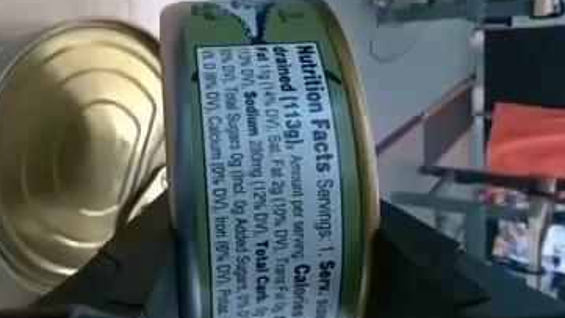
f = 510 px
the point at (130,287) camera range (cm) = 6.4
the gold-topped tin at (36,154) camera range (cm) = 13.2
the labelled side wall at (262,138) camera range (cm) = 8.4
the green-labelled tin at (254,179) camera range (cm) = 8.3
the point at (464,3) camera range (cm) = 299.2
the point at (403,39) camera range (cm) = 344.6
